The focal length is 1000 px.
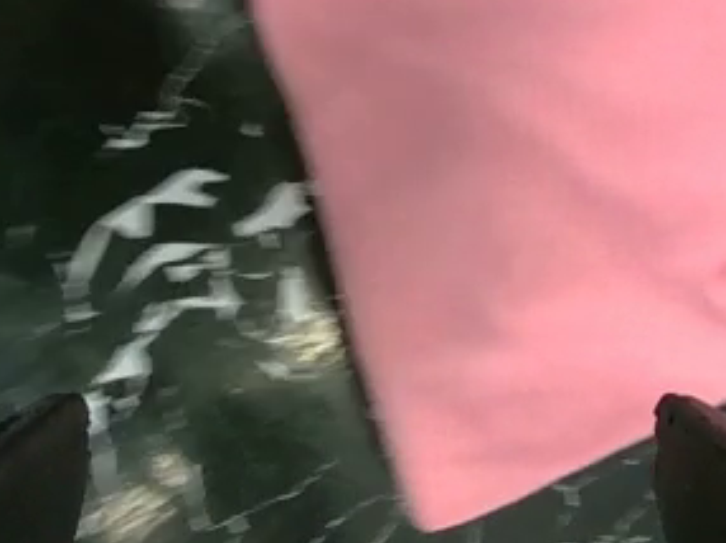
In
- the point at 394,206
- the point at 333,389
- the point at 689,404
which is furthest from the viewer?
the point at 333,389

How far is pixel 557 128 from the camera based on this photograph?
0.19 m

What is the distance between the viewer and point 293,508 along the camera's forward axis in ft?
0.76

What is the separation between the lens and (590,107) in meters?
0.19

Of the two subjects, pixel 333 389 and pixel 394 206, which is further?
pixel 333 389

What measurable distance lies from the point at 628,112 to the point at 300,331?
0.266 feet

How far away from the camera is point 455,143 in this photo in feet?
0.61

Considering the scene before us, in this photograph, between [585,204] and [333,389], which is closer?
[585,204]

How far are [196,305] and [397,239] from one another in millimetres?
44

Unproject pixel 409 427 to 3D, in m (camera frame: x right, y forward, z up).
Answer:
(0.010, 0.212, -0.033)

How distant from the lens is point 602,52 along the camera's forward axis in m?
0.19

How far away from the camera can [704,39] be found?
19.5 cm

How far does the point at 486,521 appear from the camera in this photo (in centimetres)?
25.1

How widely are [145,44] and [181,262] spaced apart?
44 millimetres

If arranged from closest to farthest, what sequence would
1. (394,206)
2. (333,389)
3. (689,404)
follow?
(689,404) < (394,206) < (333,389)

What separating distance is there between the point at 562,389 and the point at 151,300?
0.09m

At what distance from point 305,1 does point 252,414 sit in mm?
91

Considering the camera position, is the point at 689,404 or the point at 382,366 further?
the point at 382,366

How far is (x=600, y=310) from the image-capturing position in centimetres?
20.8

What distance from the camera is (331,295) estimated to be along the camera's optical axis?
213 mm

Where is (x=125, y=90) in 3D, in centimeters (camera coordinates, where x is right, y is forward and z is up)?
(-4.4, 18.4, 3.3)

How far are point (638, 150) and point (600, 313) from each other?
0.114 ft

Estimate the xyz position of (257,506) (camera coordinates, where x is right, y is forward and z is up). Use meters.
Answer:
(-0.024, 0.229, -0.054)
